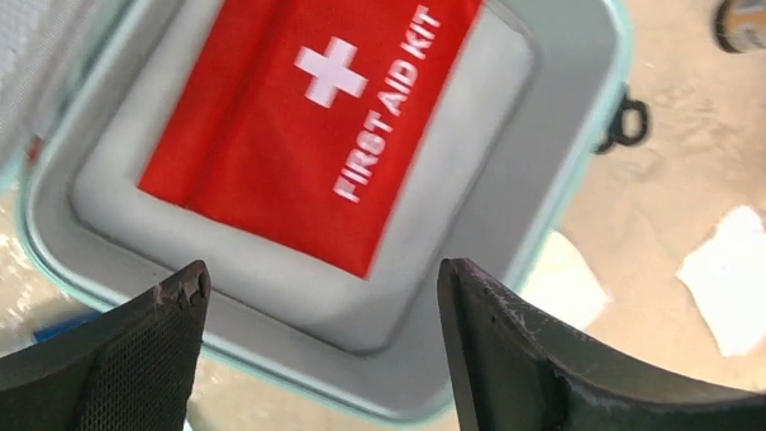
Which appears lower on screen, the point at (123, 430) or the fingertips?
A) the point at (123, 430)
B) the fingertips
A)
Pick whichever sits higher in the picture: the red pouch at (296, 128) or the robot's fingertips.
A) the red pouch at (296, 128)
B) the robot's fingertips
A)
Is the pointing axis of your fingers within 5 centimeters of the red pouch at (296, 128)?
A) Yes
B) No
B)
